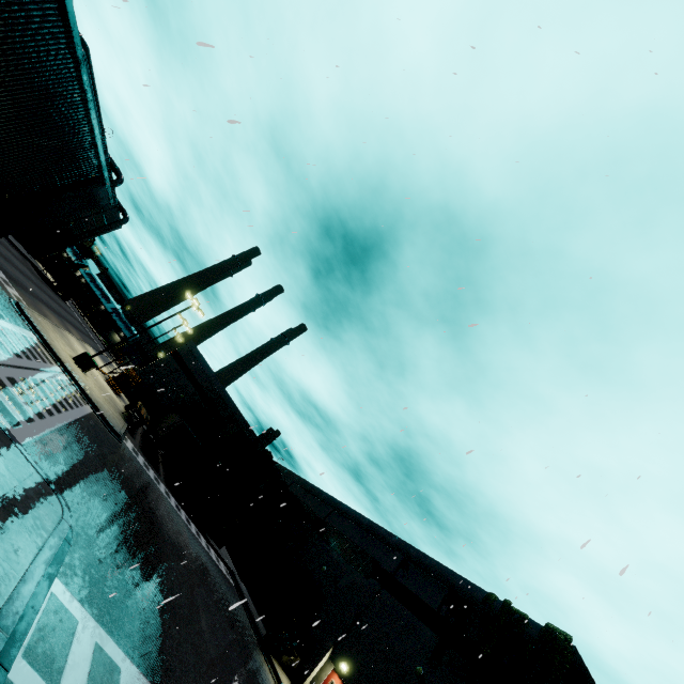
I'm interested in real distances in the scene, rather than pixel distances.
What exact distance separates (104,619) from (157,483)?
20634mm

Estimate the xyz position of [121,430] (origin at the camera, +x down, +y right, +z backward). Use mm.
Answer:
(6381, -15971, -24750)

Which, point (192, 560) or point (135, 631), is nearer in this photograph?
point (135, 631)

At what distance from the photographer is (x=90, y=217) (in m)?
56.7

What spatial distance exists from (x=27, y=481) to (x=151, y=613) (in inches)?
220

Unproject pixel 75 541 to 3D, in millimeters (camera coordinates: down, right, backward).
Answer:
(5223, -6987, -8961)

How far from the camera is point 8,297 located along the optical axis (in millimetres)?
21016

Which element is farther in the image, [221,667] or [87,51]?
[87,51]

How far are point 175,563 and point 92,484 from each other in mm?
6245

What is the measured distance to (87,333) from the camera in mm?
61250

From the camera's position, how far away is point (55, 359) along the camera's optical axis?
21.2m

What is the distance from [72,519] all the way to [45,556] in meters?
3.36

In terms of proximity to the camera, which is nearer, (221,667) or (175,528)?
(221,667)

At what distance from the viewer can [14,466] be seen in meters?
7.99

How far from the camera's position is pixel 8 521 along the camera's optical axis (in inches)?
255

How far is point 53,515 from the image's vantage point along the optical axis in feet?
26.8

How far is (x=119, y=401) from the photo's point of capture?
35.7 meters

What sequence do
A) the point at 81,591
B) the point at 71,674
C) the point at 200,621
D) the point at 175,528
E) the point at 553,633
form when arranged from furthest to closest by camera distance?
the point at 175,528 > the point at 553,633 > the point at 200,621 > the point at 81,591 > the point at 71,674

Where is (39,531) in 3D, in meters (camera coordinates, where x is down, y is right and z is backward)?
(3.98, -6.35, -7.17)

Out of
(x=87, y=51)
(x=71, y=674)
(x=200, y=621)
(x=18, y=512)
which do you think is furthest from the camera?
(x=87, y=51)

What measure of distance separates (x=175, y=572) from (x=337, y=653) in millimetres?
12765

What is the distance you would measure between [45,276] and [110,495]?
60922 millimetres

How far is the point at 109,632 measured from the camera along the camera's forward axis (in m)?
7.69
